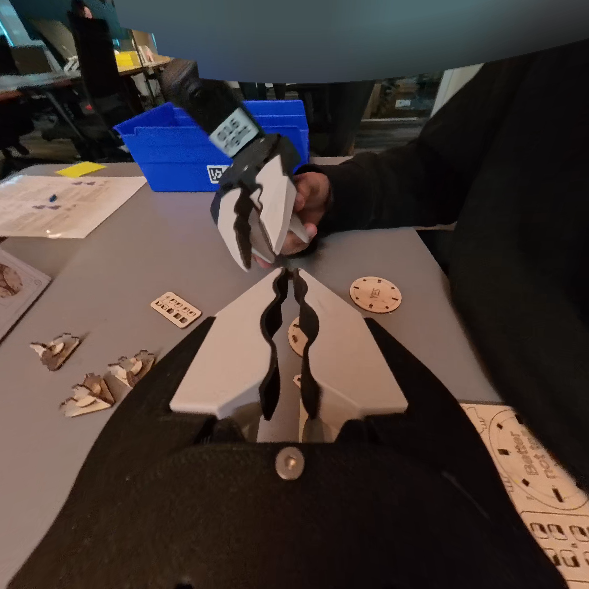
Quick one: depth of the spot at (473, 428)? Round it. Spell it out.
six centimetres
What's the camera depth reading for the spot at (401, 401)? Round it. Spell it out.
seven centimetres
Assess if the spot at (120, 424) is at a larger distance from the camera than the spot at (40, 397).
no
